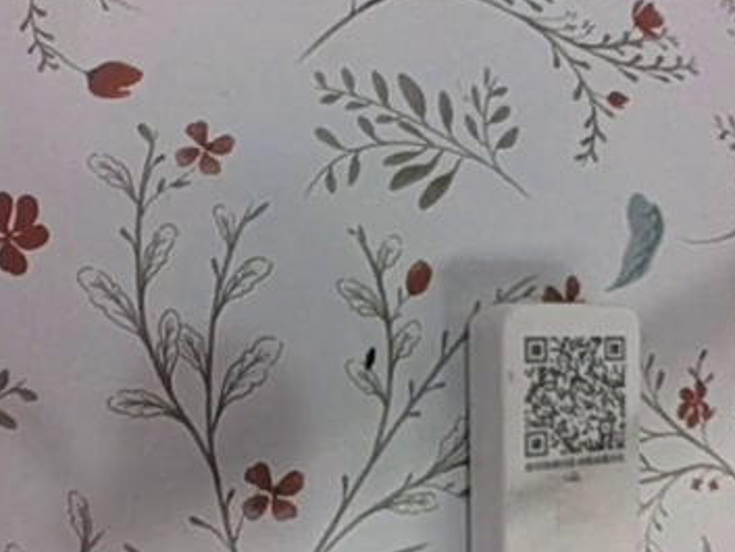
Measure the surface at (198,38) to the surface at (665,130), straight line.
12.4 centimeters.
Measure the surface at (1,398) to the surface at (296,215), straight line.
7.5 centimeters.
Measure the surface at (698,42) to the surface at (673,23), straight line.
1.0 centimeters.
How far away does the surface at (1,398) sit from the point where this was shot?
13.6 centimeters.
